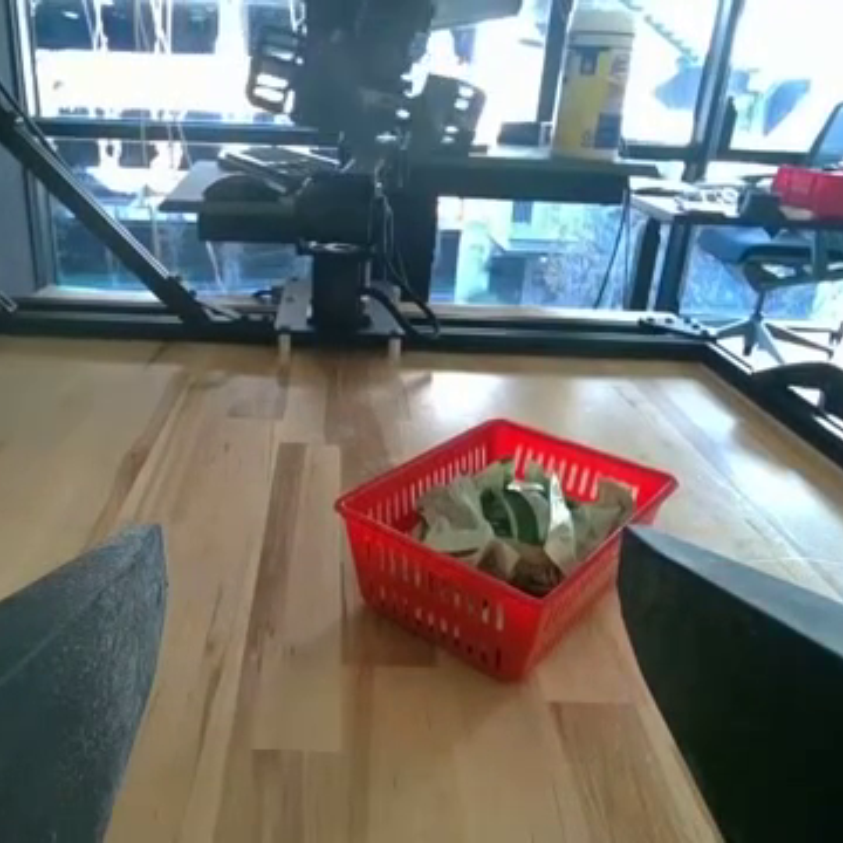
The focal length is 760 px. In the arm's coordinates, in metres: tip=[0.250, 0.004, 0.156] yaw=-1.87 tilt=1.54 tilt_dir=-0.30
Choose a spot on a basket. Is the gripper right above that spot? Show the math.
Basket: at (483, 619)
Where the gripper would land: below the picture
Offset right in the picture ~ 0.056 m
Offset up in the picture ~ 0.171 m
Picture right, in the arm's axes = (cos(yaw), sin(yaw)) = (cos(-1.87), sin(-1.87)) = (-0.295, -0.956)
Picture up, in the arm's axes = (-sin(yaw), cos(yaw)) = (0.956, -0.295)
Move = offset right * picture right + offset up * picture up = 0.056 * (-0.295, -0.956) + 0.171 * (0.956, -0.295) = (0.147, -0.104) m
New position = tip + move = (0.250, 0.004) + (0.147, -0.104) = (0.397, -0.100) m
Distance to move = sqrt(0.147**2 + (-0.104)**2) = 0.180 m
Lined up (within 0.02 m)? 0.180 >= 0.02, so no
